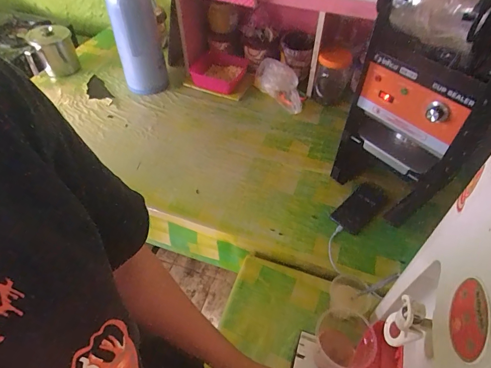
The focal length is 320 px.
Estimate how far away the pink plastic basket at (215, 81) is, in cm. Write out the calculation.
Edge pixels: (190, 65), (241, 80)
Real size ≈ 18.5 cm
Size in pixels = √((241 - 190)² + (80 - 65)²) = 53 px
Distance from the camera = focal length · real size / size in pixels = 320 · 18.5 / 53 = 111.7 cm
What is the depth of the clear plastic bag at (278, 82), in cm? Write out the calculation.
Edge pixels: (256, 71), (302, 106)
Real size ≈ 18.7 cm
Size in pixels = √((302 - 256)² + (106 - 71)²) = 58 px
Distance from the camera = focal length · real size / size in pixels = 320 · 18.7 / 58 = 103.2 cm
